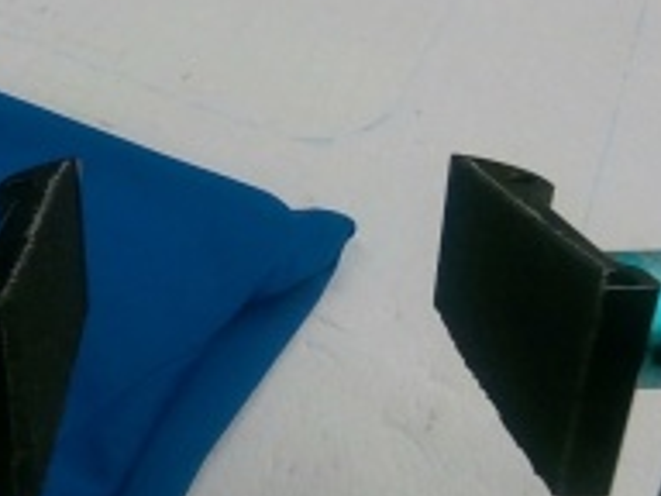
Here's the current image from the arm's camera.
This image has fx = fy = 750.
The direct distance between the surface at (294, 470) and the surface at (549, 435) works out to 0.11 meters.
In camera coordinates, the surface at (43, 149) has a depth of 0.24 meters.
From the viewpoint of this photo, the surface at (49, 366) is 0.09 meters away.
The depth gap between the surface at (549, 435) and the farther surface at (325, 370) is 0.11 meters.
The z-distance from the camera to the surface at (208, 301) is 0.20 meters.
